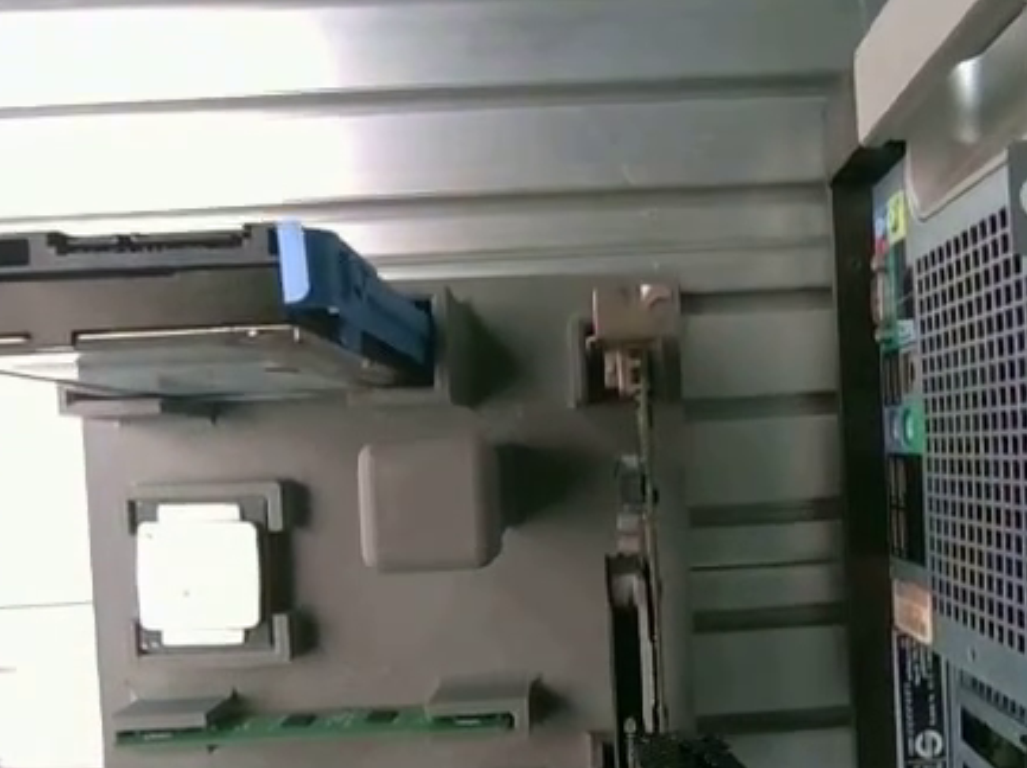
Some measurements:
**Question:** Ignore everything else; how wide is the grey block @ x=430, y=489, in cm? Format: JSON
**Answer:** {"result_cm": 3.0}

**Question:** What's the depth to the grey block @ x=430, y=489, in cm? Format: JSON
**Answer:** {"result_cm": 20.2}

